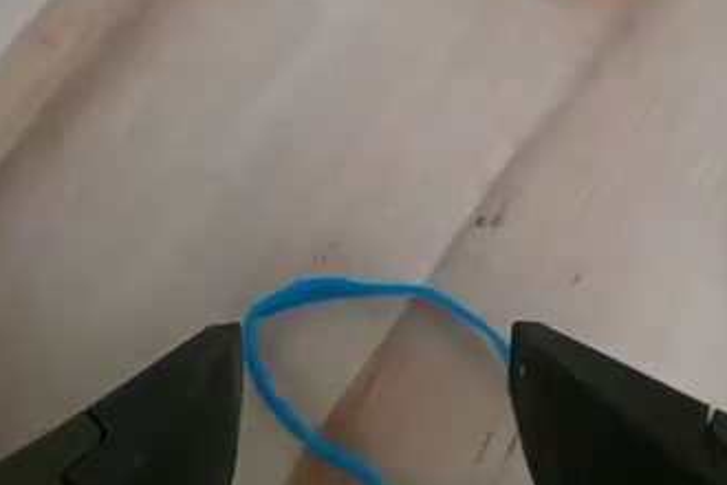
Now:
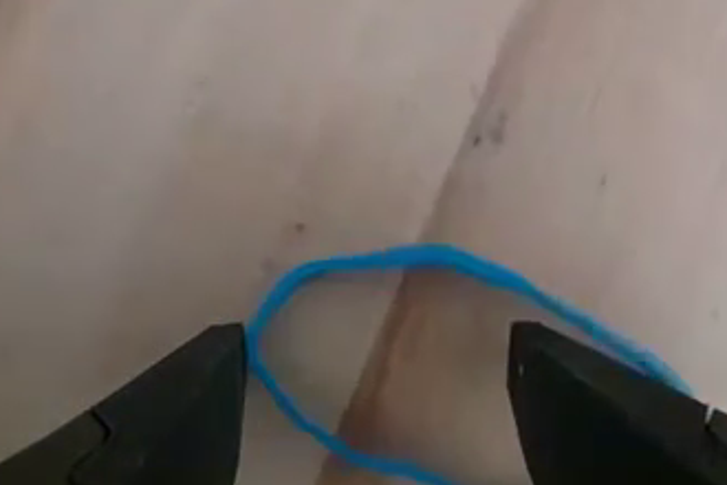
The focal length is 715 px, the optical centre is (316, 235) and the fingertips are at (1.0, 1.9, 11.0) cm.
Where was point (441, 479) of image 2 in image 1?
out of view
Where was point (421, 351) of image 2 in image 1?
[404, 375]
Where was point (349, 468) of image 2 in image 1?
[322, 466]
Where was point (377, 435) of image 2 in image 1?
[354, 439]
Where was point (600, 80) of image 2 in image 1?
[587, 197]
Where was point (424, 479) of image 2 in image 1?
out of view
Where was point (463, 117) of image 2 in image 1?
[472, 201]
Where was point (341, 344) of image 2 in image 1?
[336, 356]
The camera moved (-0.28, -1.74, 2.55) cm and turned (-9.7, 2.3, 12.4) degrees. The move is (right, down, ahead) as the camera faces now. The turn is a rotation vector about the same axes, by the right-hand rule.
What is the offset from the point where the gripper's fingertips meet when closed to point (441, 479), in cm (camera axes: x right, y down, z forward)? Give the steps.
Same point in image 1: out of view, so can't triangulate
Estimated depth ≈ 11.2 cm
Right of the camera = (x − centre x) × depth ÷ focal length = (441 − 316) × 11.2 ÷ 715 = 2.0 cm
Down from the camera = (y − centre y) × depth ÷ focal length = (479 − 235) × 11.2 ÷ 715 = 3.8 cm
From the fingertips = (right, down, depth) − fingertips = (2.0, 3.8, 11.2) − (1.0, 1.9, 11.0) = (1.0, 1.9, 0.2) cm
Between the fingers? no
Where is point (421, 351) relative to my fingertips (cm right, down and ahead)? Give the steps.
Same point in image 1: (404, 375)
Lens distortion: small
With the camera's turn undone = (404, 375) rotated by (9.7, -2.3, -12.4) degrees = (388, 234)
Disparity in y = 234 − 351 = -117 px
Pixels from centre = 234 − 235 = -1 px
Depth = (focal length × move down − pixels from centre × move ahead) ÷ disparity = (715 × (-1.74) − (-1) × 2.55) ÷ (-117) = (-1244.1 − (-2.55)) ÷ (-117) = -1241.55 ÷ (-117) = 10.6 cm
Right of the camera = (x − centre x) × depth ÷ focal length = (421 − 316) × 10.6 ÷ 715 = 1.6 cm
Down from the camera = (y − centre y) × depth ÷ focal length = (351 − 235) × 10.6 ÷ 715 = 1.7 cm
From the fingertips = (right, down, depth) − fingertips = (1.6, 1.7, 10.6) − (1.0, 1.9, 11.0) = (0.6, -0.2, -0.4) cm
Between the fingers? yes
